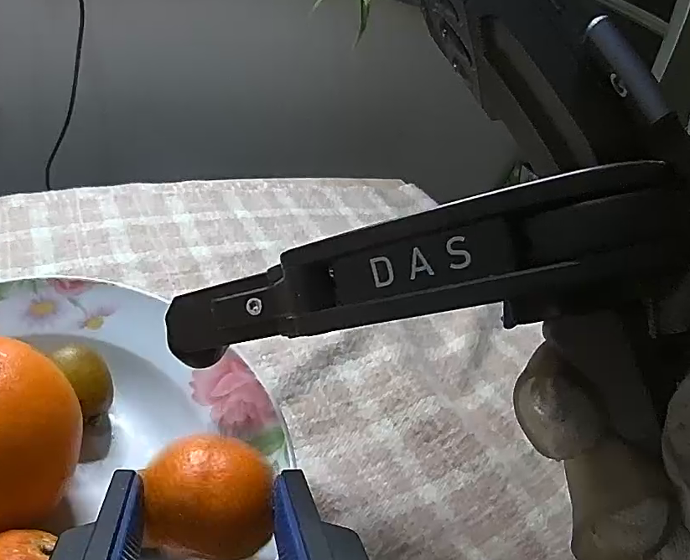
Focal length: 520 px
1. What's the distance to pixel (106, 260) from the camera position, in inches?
10.9 inches
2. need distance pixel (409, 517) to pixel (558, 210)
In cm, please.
16.9 centimeters
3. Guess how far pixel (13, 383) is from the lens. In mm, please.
121 millimeters
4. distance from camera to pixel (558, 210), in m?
0.085 meters
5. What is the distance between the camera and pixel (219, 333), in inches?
5.9 inches
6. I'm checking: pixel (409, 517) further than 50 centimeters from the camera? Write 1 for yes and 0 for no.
0
